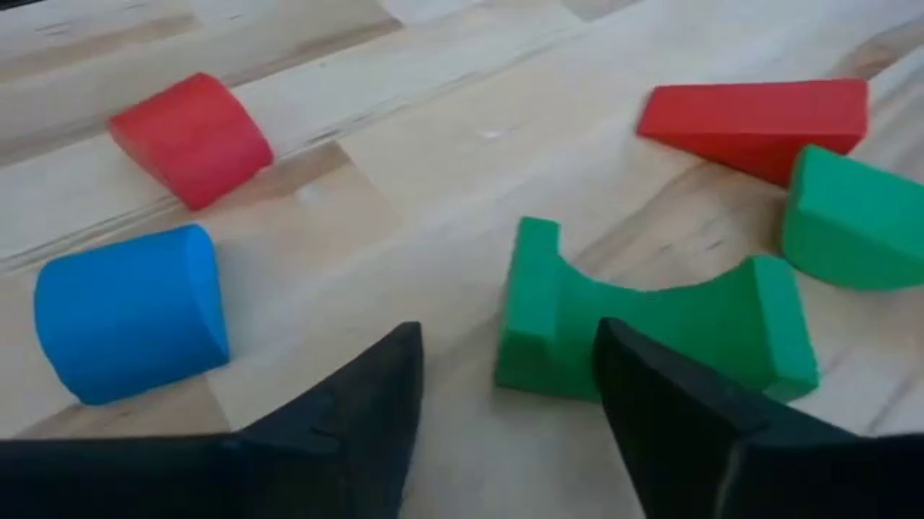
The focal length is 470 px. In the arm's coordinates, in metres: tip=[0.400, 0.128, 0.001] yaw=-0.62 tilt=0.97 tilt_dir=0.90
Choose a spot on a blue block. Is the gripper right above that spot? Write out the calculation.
Blue block: pixel (130, 312)
Where the gripper would land: (516, 340)
Offset right in the image ≈ -0.086 m
Offset up in the image ≈ 0.002 m
Image right, in the arm's axes = (cos(yaw), sin(yaw)) = (cos(-0.62), sin(-0.62)) = (0.814, -0.581)
Image up, in the arm's axes = (-sin(yaw), cos(yaw)) = (0.581, 0.814)
Move = offset right · image right + offset up · image up = -0.086 · (0.814, -0.581) + 0.002 · (0.581, 0.814) = (-0.069, 0.052) m
Target = tip + move = (0.400, 0.128) + (-0.069, 0.052) = (0.331, 0.180) m
Distance to move = √((-0.069)² + 0.052²) = 0.086 m
Lined up (within 0.02 m)? 0.086 ≥ 0.02, so no
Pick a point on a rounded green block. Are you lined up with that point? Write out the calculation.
Rounded green block: pixel (859, 216)
Where the gripper would land: (516, 340)
Offset right in the image ≈ 0.093 m
Offset up in the image ≈ 0.035 m
Image right, in the arm's axes = (cos(yaw), sin(yaw)) = (cos(-0.62), sin(-0.62)) = (0.814, -0.581)
Image up, in the arm's axes = (-sin(yaw), cos(yaw)) = (0.581, 0.814)
Move = offset right · image right + offset up · image up = 0.093 · (0.814, -0.581) + 0.035 · (0.581, 0.814) = (0.096, -0.026) m
Target = tip + move = (0.400, 0.128) + (0.096, -0.026) = (0.496, 0.102) m
Distance to move = √(0.096² + (-0.026)²) = 0.099 m
Lined up (within 0.02 m)? 0.099 ≥ 0.02, so no
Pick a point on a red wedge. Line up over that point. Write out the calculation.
Red wedge: pixel (758, 123)
Where the gripper would land: (516, 340)
Offset right in the image ≈ 0.082 m
Offset up in the image ≈ 0.076 m
Image right, in the arm's axes = (cos(yaw), sin(yaw)) = (cos(-0.62), sin(-0.62)) = (0.814, -0.581)
Image up, in the arm's axes = (-sin(yaw), cos(yaw)) = (0.581, 0.814)
Move = offset right · image right + offset up · image up = 0.082 · (0.814, -0.581) + 0.076 · (0.581, 0.814) = (0.111, 0.014) m
Target = tip + move = (0.400, 0.128) + (0.111, 0.014) = (0.511, 0.142) m
Distance to move = √(0.111² + 0.014²) = 0.112 m
Lined up before moving (within 0.02 m)? 0.112 ≥ 0.02, so no
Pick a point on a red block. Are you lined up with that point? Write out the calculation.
Red block: pixel (189, 137)
Where the gripper would land: (516, 340)
Offset right in the image ≈ -0.091 m
Offset up in the image ≈ 0.058 m
Image right, in the arm's axes = (cos(yaw), sin(yaw)) = (cos(-0.62), sin(-0.62)) = (0.814, -0.581)
Image up, in the arm's axes = (-sin(yaw), cos(yaw)) = (0.581, 0.814)
Move = offset right · image right + offset up · image up = -0.091 · (0.814, -0.581) + 0.058 · (0.581, 0.814) = (-0.040, 0.100) m
Target = tip + move = (0.400, 0.128) + (-0.040, 0.100) = (0.360, 0.228) m
Distance to move = √((-0.040)² + 0.100²) = 0.108 m
Lined up (within 0.02 m)? 0.108 ≥ 0.02, so no
